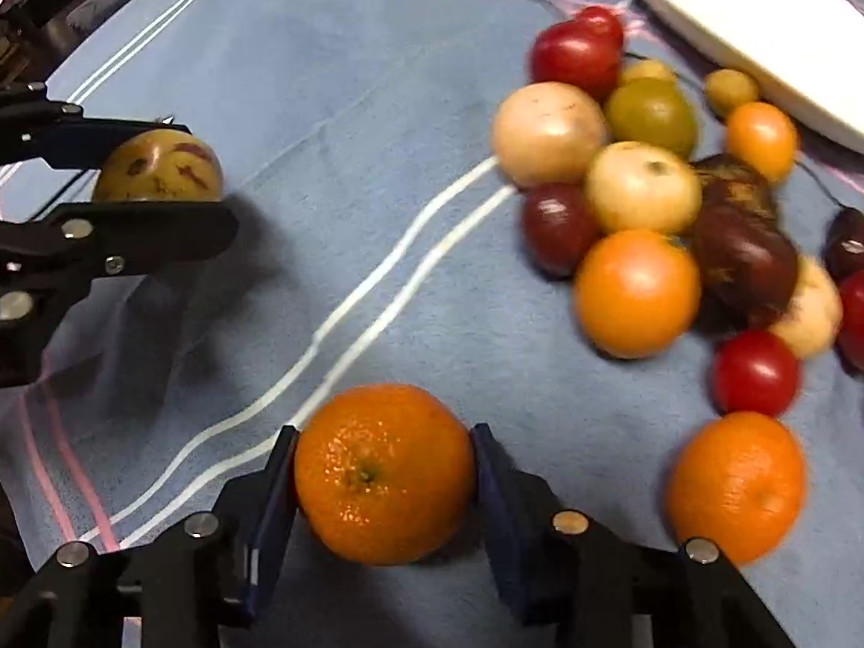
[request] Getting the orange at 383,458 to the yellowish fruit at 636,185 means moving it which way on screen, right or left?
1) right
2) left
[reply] 1) right
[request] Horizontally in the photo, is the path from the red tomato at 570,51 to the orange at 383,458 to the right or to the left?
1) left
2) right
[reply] 1) left
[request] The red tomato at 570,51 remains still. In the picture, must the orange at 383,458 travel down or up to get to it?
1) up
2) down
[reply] 1) up
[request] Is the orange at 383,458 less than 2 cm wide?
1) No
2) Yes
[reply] 1) No
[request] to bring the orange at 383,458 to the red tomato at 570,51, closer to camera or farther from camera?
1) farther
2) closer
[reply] 1) farther
